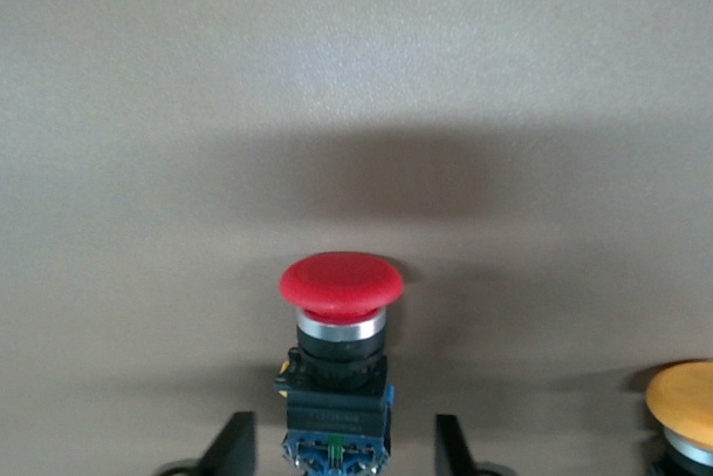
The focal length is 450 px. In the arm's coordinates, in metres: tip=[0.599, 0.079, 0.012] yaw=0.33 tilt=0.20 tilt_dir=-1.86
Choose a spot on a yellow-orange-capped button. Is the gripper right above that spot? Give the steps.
Yellow-orange-capped button: at (703, 412)
Going straight down, the gripper lands at: (347, 436)
Error right in the image ≈ 0.115 m
Error up in the image ≈ 0.020 m
Image right, in the arm's axes = (cos(yaw), sin(yaw)) = (cos(0.33), sin(0.33)) = (0.946, 0.324)
Image up, in the arm's axes = (-sin(yaw), cos(yaw)) = (-0.324, 0.946)
Move = error right × image right + error up × image up = 0.115 × (0.946, 0.324) + 0.020 × (-0.324, 0.946) = (0.102, 0.056) m
Goal = tip + move = (0.599, 0.079) + (0.102, 0.056) = (0.701, 0.135) m
Length of the move = √(0.102² + 0.056²) = 0.116 m
Lined up (within 0.02 m)? 0.116 ≥ 0.02, so no
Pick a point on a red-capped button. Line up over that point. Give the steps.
Red-capped button: at (341, 283)
Going straight down, the gripper lands at: (347, 436)
Error right in the image ≈ 0.000 m
Error up in the image ≈ 0.060 m
Image right, in the arm's axes = (cos(yaw), sin(yaw)) = (cos(0.33), sin(0.33)) = (0.946, 0.324)
Image up, in the arm's axes = (-sin(yaw), cos(yaw)) = (-0.324, 0.946)
Move = error right × image right + error up × image up = 0.000 × (0.946, 0.324) + 0.060 × (-0.324, 0.946) = (-0.019, 0.057) m
Goal = tip + move = (0.599, 0.079) + (-0.019, 0.057) = (0.580, 0.136) m
Length of the move = √((-0.019)² + 0.057²) = 0.060 m
Already lined up (within 0.02 m)? 0.060 ≥ 0.02, so no
